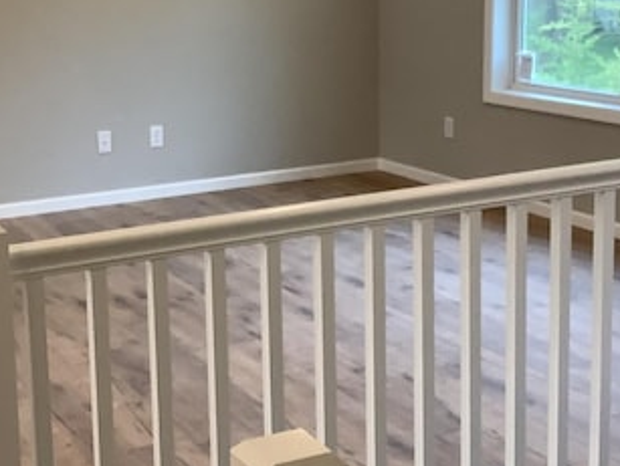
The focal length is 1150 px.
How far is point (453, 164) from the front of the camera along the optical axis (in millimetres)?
6514

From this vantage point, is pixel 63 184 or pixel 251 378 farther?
pixel 63 184

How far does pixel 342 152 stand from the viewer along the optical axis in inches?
275

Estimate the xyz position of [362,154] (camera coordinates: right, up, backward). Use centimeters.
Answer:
(32, 48, -708)

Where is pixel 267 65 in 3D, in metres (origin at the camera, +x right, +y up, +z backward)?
(-0.24, 0.97, -6.60)

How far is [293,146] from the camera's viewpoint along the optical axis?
682 centimetres

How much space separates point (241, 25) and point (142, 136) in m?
0.85

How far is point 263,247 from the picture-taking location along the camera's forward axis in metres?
2.27

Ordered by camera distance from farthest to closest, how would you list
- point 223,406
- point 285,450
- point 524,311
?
point 524,311 → point 223,406 → point 285,450

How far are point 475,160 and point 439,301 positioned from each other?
1868 mm

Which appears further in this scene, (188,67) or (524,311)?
(188,67)

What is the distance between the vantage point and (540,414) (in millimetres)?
3614

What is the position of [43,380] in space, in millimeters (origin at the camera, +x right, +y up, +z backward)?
(-480, -266, -2061)

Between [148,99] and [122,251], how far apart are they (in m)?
4.29

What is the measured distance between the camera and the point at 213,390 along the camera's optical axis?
2.26 meters

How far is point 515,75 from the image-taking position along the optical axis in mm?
6119

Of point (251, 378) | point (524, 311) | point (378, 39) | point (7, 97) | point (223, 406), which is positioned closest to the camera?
point (223, 406)

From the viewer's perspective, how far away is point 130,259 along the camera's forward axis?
2087mm

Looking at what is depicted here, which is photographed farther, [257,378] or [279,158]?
[279,158]

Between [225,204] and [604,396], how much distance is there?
370 cm

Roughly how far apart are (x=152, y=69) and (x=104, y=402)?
170 inches

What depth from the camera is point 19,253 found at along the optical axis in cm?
195

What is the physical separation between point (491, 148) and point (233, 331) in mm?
2450
